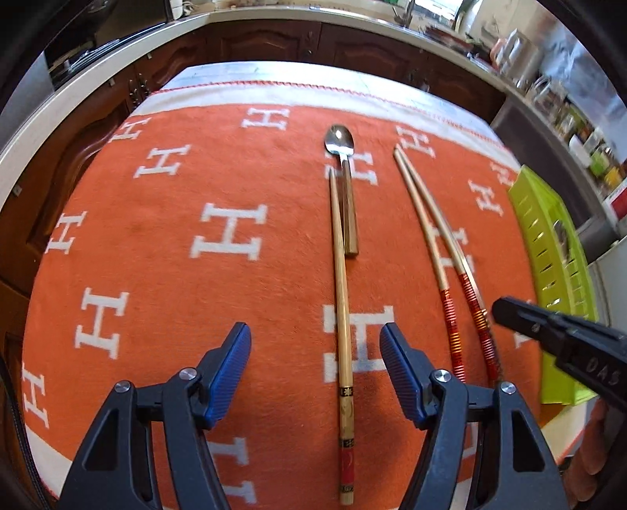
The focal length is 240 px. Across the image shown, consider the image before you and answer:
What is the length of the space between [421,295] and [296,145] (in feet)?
0.543

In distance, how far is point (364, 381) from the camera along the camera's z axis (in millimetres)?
124

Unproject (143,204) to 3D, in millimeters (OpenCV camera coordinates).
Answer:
(-133, -49, 152)

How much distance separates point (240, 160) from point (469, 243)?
0.701 feet

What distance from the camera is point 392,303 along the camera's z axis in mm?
148

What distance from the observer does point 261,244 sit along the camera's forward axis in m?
0.152

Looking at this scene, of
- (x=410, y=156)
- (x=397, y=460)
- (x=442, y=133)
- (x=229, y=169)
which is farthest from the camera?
(x=442, y=133)

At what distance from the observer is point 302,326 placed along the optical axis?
0.438 ft

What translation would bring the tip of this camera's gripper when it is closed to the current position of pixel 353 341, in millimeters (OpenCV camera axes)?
(24, 9, 4)

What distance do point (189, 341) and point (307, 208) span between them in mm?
118

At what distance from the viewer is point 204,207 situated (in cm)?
15.8

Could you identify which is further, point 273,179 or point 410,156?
point 410,156

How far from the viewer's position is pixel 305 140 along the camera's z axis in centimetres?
20.6

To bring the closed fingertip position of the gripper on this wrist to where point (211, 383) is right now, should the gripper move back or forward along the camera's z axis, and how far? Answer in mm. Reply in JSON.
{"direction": "back", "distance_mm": 59}

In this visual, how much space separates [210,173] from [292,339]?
14.3 cm

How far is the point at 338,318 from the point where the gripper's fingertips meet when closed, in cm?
1.7

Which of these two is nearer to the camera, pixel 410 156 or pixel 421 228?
pixel 421 228

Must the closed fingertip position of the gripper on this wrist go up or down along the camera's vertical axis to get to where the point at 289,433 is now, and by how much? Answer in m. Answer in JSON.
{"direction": "down", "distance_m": 0.054}

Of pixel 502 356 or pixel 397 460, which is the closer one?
pixel 397 460

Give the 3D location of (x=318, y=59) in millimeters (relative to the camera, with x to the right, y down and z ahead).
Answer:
(21, -655, 557)

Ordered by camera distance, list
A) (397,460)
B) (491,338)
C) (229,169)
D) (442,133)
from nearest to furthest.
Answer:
(397,460) < (491,338) < (229,169) < (442,133)

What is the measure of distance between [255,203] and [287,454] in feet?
0.531

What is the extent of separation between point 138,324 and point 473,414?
0.574ft

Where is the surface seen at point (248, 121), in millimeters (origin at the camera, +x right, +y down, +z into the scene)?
(-66, -150, 211)

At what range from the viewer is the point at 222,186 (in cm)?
16.9

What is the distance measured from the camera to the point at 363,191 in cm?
18.6

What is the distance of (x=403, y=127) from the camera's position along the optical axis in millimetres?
252
